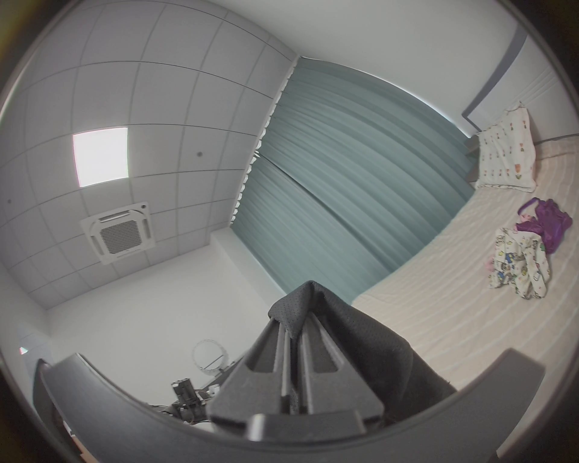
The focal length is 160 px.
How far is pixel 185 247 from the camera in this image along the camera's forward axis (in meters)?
2.725

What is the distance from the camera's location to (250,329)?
7.740ft

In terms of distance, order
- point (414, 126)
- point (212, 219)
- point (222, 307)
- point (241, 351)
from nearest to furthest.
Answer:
point (414, 126)
point (241, 351)
point (222, 307)
point (212, 219)

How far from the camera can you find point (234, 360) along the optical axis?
1.913 meters

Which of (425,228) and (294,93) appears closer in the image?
(425,228)

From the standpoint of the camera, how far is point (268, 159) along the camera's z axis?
225.1 cm

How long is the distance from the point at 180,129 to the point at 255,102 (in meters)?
1.040

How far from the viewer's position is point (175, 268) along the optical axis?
2515 mm

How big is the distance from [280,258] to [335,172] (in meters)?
1.636

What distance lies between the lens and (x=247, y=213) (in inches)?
113.23

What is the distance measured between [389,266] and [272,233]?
5.904 ft

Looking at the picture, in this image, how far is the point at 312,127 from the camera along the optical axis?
171.8 centimetres

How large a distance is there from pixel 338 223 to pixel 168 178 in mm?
2225

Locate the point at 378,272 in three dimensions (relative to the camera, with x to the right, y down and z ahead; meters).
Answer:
(1.089, 0.495, 1.705)

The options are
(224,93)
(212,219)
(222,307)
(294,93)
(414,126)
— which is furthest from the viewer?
(212,219)

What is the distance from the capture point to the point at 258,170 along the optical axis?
2433 mm

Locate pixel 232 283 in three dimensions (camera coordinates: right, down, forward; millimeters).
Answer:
(-1092, 999, 2837)

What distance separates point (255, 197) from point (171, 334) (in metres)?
2.624

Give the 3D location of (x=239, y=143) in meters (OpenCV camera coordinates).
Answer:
(-0.731, -1.291, 2.064)

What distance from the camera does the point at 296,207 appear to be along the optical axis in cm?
218.2

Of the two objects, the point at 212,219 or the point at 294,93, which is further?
the point at 212,219

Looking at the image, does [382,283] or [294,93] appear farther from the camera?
[294,93]

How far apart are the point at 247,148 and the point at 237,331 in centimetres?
297.4
